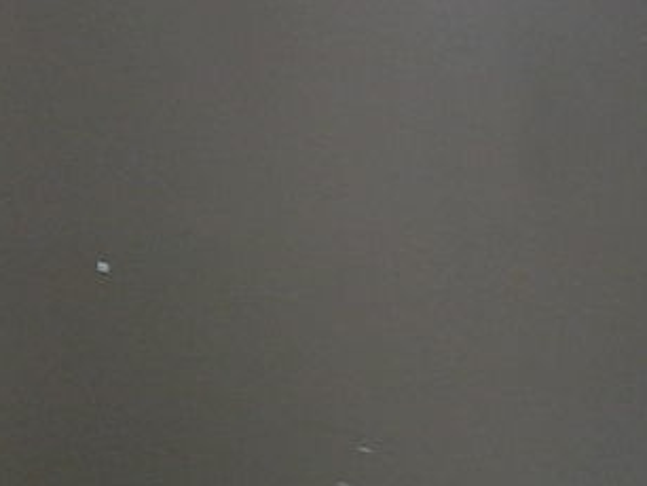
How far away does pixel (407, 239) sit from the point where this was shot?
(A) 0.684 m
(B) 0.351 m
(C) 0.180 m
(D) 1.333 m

B

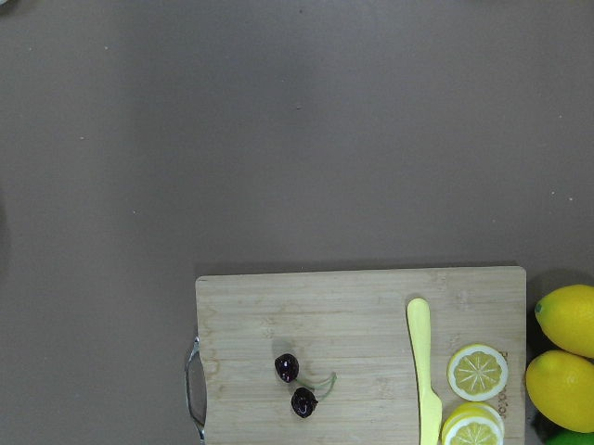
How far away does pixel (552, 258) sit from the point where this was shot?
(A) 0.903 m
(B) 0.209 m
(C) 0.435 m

C

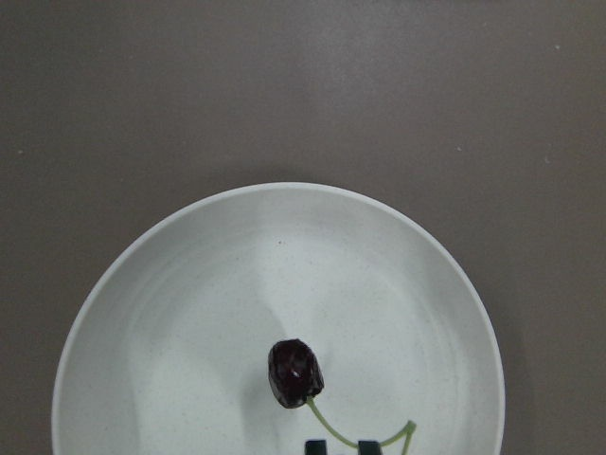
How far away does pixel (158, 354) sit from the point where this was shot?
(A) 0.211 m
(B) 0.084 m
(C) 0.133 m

A

